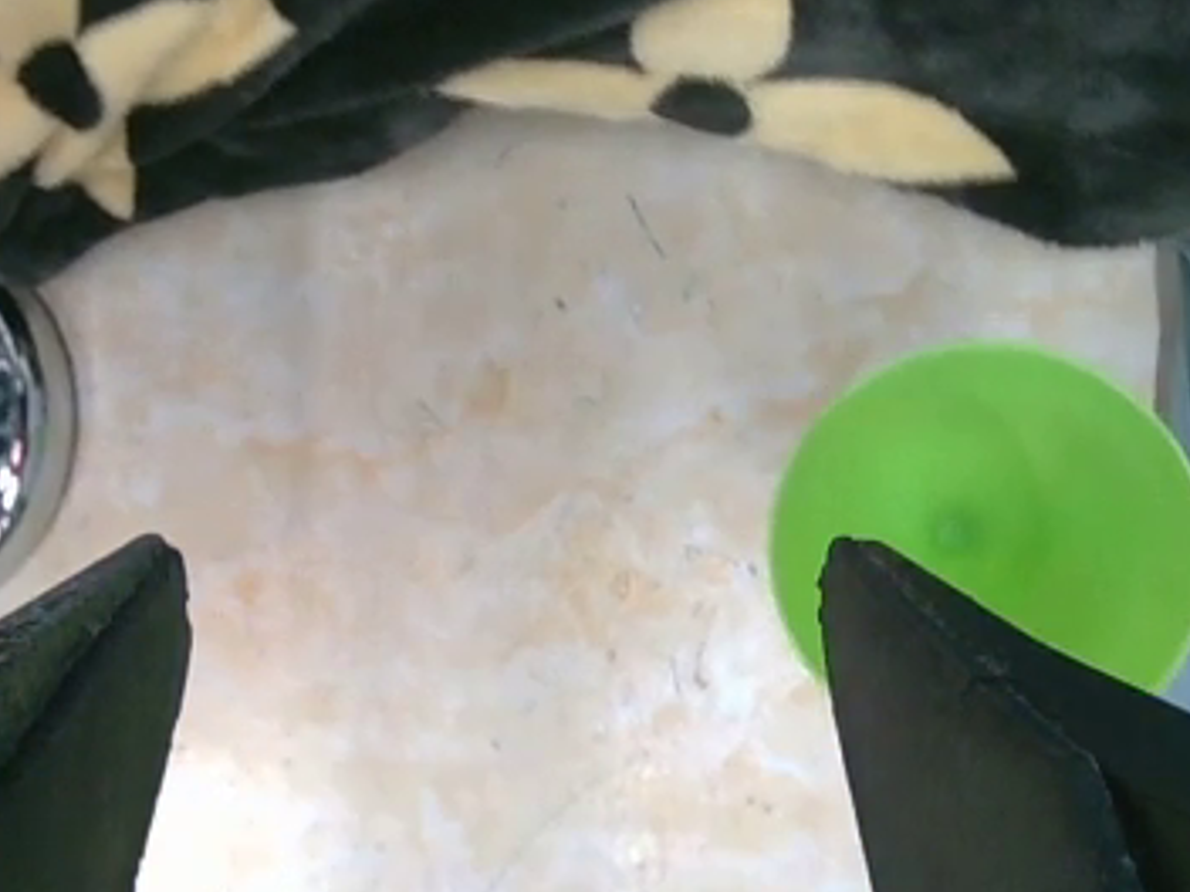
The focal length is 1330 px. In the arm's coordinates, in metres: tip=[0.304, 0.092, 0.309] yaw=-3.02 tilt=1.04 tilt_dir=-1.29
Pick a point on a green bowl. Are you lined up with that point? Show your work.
Green bowl: at (998, 464)
Where the gripper would land if it went straight down: (743, 574)
Offset right in the image ≈ 0.066 m
Offset up in the image ≈ 0.021 m
Image right, in the arm's axes = (cos(yaw), sin(yaw)) = (cos(-3.02), sin(-3.02)) = (-0.993, -0.121)
Image up, in the arm's axes = (-sin(yaw), cos(yaw)) = (0.121, -0.993)
Move = offset right × image right + offset up × image up = 0.066 × (-0.993, -0.121) + 0.021 × (0.121, -0.993) = (-0.063, -0.029) m
New position = tip + move = (0.304, 0.092) + (-0.063, -0.029) = (0.241, 0.063) m
Length of the move = √((-0.063)² + (-0.029)²) = 0.069 m
Lined up (within 0.02 m)? 0.069 ≥ 0.02, so no
